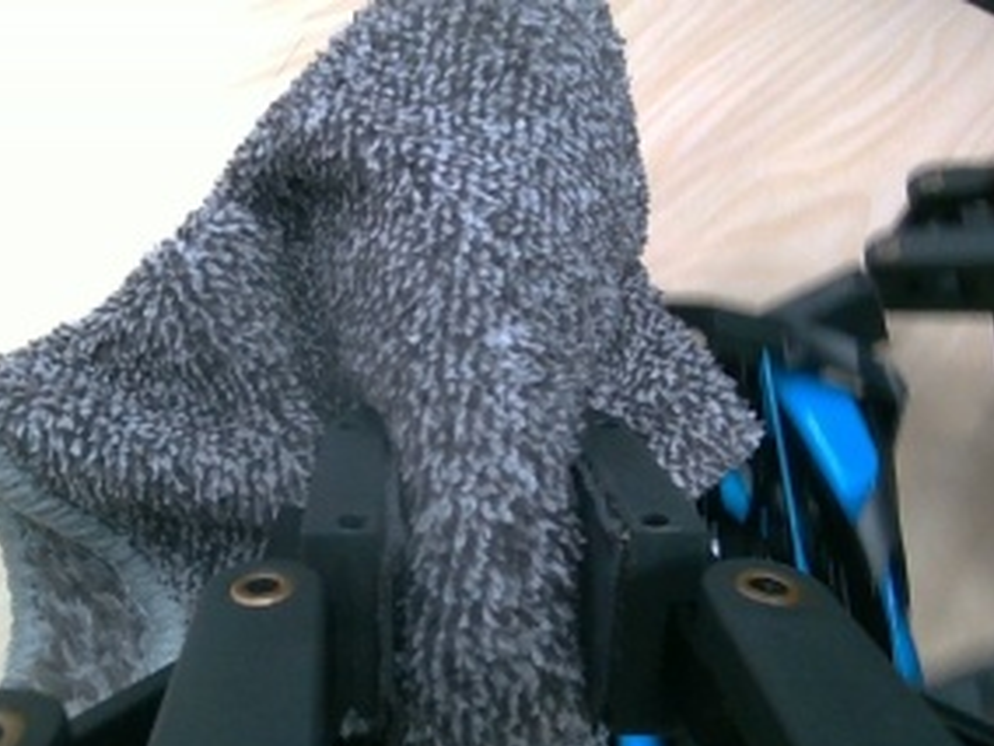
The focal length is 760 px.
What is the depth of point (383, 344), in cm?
9.1
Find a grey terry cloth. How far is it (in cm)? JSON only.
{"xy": [428, 299], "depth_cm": 8.8}
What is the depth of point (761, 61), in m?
0.304
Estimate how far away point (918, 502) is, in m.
0.192
